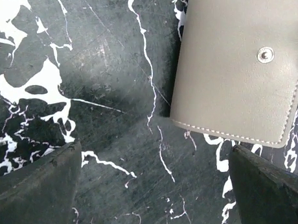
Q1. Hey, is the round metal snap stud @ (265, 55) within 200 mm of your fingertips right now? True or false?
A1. true

